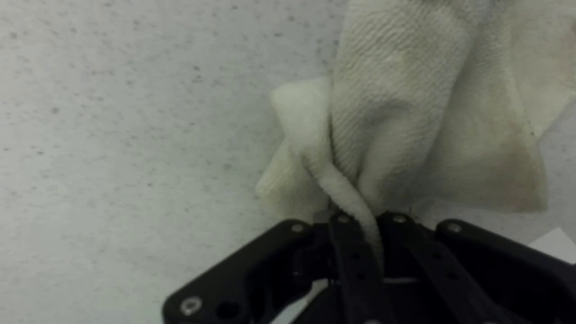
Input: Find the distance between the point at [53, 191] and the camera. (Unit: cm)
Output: 18.1
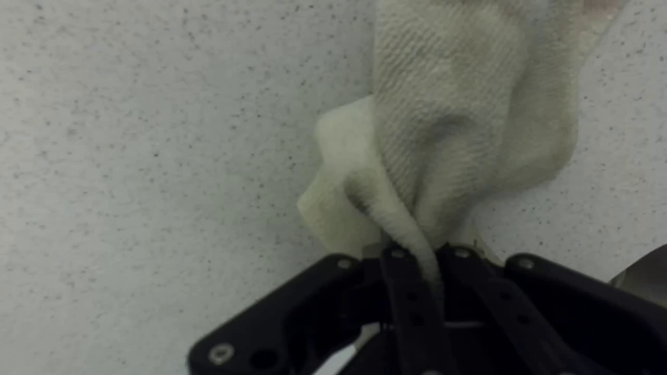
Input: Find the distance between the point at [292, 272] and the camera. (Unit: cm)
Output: 22.7
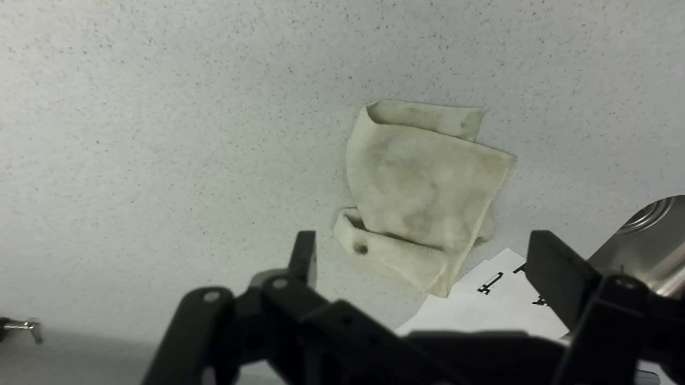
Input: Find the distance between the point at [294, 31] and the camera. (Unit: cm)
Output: 30.0
